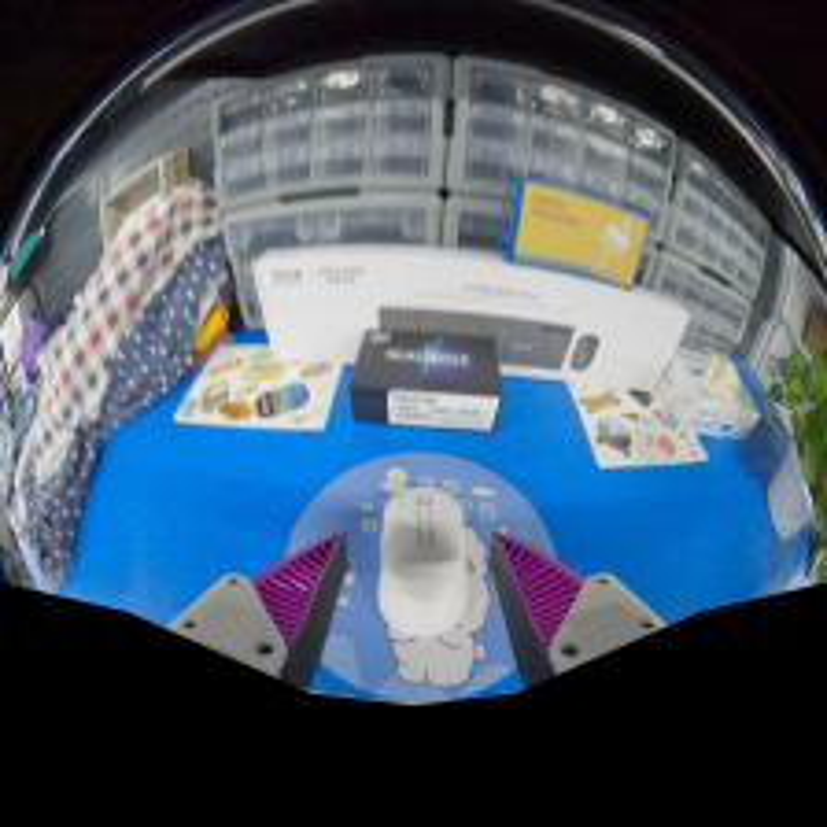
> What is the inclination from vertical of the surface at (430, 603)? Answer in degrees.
Around 43 deg.
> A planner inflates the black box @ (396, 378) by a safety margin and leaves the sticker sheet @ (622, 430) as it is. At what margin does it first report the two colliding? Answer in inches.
Around 4.4 inches.
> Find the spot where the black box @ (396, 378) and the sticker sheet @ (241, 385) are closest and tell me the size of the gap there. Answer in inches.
Around 1.2 inches.
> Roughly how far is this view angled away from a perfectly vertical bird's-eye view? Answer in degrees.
Around 43 deg.
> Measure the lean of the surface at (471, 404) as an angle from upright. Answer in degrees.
Around 6 deg.
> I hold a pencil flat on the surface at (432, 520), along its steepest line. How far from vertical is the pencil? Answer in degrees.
Around 68 deg.
